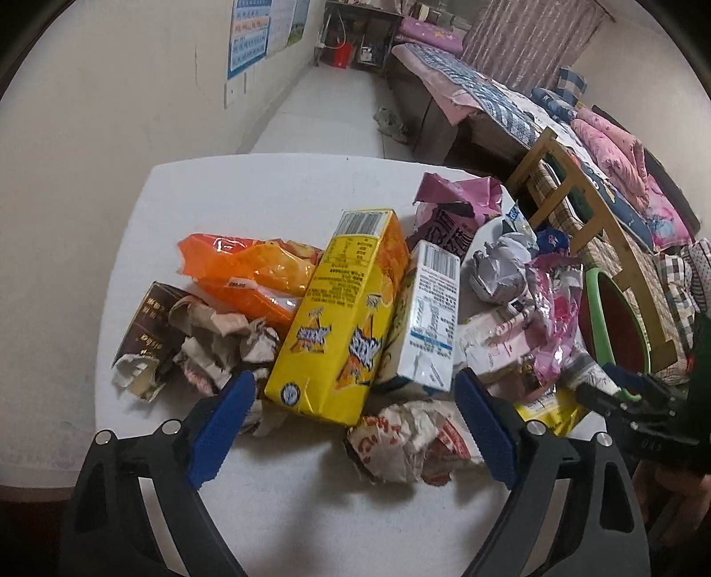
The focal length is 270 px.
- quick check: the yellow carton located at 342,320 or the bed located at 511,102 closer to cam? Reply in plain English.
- Of the yellow carton located at 342,320 and the bed located at 511,102, the one in front from the camera's view is the yellow carton.
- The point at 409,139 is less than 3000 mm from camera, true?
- Yes
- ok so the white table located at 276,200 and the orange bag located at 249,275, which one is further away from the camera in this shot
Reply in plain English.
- Of the pair the white table located at 276,200 and the orange bag located at 249,275, the one farther out is the white table.
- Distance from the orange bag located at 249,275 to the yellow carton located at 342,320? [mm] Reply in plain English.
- A string stretched from the yellow carton located at 342,320 to the orange bag located at 249,275 would measure 58 mm.
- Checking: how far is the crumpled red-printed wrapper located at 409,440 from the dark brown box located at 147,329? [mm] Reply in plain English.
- The Euclidean distance from the crumpled red-printed wrapper located at 409,440 to the dark brown box located at 147,329 measures 184 mm.
